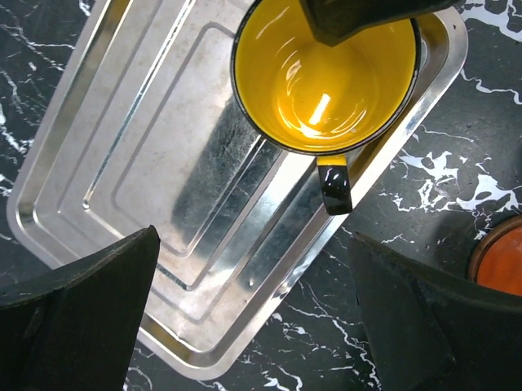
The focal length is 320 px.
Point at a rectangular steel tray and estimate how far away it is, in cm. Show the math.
Location: (145, 142)
Edges: (66, 69), (311, 261)
Apparent size = sqrt((311 - 66)^2 + (261 - 69)^2) = 311 px
Actual size ≈ 25.8 cm
Depth = focal length * actual size / apparent size = 320 * 25.8 / 311 = 26.5 cm
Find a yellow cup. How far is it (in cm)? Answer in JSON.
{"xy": [320, 99], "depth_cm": 21.6}
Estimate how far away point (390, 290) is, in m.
0.102
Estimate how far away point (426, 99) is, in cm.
21.2
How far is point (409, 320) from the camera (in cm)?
8.9
